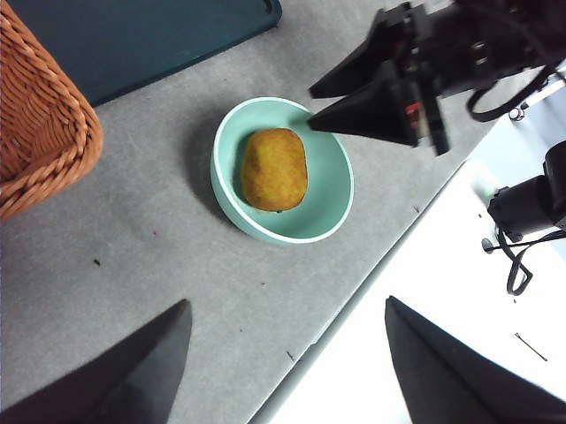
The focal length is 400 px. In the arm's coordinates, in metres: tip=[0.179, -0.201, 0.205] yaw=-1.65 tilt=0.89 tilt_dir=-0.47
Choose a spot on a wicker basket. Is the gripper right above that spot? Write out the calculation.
Wicker basket: pixel (35, 116)
Where the gripper would land: (174, 362)
Gap right in the image ≈ -0.110 m
Gap up in the image ≈ 0.136 m
Image right, in the arm's axes = (cos(yaw), sin(yaw)) = (cos(-1.65), sin(-1.65)) = (-0.079, -0.997)
Image up, in the arm's axes = (-sin(yaw), cos(yaw)) = (0.997, -0.079)
Move = gap right × image right + gap up × image up = -0.110 × (-0.079, -0.997) + 0.136 × (0.997, -0.079) = (0.144, 0.099) m
New position = tip + move = (0.179, -0.201) + (0.144, 0.099) = (0.323, -0.102) m
Length of the move = √(0.144² + 0.099²) = 0.175 m
Lined up (within 0.02 m)? 0.175 ≥ 0.02, so no
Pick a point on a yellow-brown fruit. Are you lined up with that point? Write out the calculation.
Yellow-brown fruit: pixel (275, 169)
Where the gripper would land: (174, 362)
Gap right in the image ≈ 0.052 m
Gap up in the image ≈ 0.142 m
Image right, in the arm's axes = (cos(yaw), sin(yaw)) = (cos(-1.65), sin(-1.65)) = (-0.079, -0.997)
Image up, in the arm's axes = (-sin(yaw), cos(yaw)) = (0.997, -0.079)
Move = gap right × image right + gap up × image up = 0.052 × (-0.079, -0.997) + 0.142 × (0.997, -0.079) = (0.137, -0.063) m
New position = tip + move = (0.179, -0.201) + (0.137, -0.063) = (0.316, -0.264) m
Length of the move = √(0.137² + (-0.063)²) = 0.151 m
Lined up (within 0.02 m)? 0.151 ≥ 0.02, so no
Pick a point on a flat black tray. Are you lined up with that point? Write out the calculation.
Flat black tray: pixel (133, 36)
Where the gripper would land: (174, 362)
Gap right in the image ≈ -0.068 m
Gap up in the image ≈ 0.252 m
Image right, in the arm's axes = (cos(yaw), sin(yaw)) = (cos(-1.65), sin(-1.65)) = (-0.079, -0.997)
Image up, in the arm's axes = (-sin(yaw), cos(yaw)) = (0.997, -0.079)
Move = gap right × image right + gap up × image up = -0.068 × (-0.079, -0.997) + 0.252 × (0.997, -0.079) = (0.257, 0.048) m
New position = tip + move = (0.179, -0.201) + (0.257, 0.048) = (0.436, -0.153) m
Length of the move = √(0.257² + 0.048²) = 0.261 m
Lined up (within 0.02 m)? 0.261 ≥ 0.02, so no
